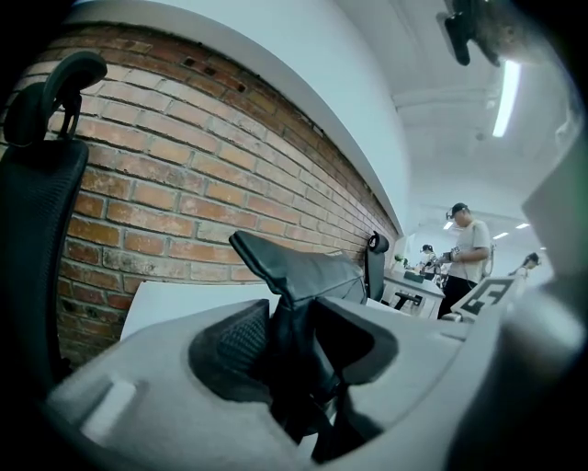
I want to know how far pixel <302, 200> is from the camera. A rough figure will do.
56 cm
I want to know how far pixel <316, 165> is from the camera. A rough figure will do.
57 cm
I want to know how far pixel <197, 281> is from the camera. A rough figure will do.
34 cm
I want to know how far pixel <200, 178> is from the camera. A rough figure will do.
31 cm
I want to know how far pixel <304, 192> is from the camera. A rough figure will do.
56 cm
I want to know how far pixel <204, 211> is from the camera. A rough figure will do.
33 cm
